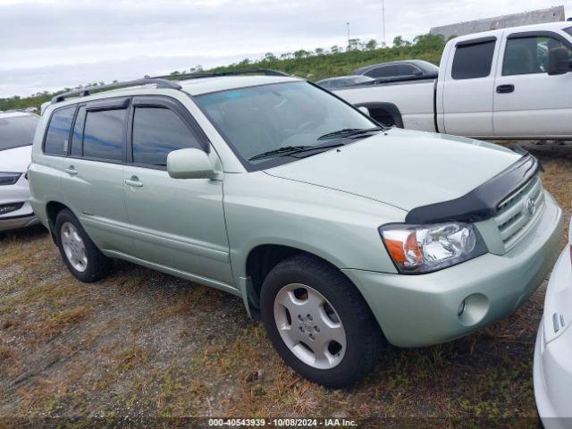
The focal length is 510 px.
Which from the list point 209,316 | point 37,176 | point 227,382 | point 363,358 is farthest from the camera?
point 37,176

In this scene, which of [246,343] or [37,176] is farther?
[37,176]

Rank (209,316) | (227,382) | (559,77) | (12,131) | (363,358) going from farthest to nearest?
1. (12,131)
2. (559,77)
3. (209,316)
4. (227,382)
5. (363,358)

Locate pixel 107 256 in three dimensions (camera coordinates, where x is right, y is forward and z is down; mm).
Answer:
(-1573, 4539, 374)

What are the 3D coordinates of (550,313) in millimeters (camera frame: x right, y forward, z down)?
(1034, 2008, 385)

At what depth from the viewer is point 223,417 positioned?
2.75m

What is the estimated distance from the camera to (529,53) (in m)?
6.43

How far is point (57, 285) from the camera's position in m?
4.86

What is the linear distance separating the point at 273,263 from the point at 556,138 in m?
4.91

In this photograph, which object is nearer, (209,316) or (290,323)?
(290,323)

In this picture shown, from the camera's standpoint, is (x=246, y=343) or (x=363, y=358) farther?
(x=246, y=343)

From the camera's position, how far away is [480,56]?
22.3ft

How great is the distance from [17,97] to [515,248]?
184 ft

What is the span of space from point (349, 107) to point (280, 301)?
1.86 m

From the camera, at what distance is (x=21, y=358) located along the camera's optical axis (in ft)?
12.0

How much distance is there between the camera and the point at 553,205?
3102mm

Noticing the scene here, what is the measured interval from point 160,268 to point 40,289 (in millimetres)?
1757

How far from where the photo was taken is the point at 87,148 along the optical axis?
4.26 m

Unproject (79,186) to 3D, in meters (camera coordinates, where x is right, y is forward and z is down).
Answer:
(-1.71, 4.25, -0.23)

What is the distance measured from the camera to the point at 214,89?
352 cm

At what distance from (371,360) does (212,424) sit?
3.00 ft

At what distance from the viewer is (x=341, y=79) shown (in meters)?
12.2

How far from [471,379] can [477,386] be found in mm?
69
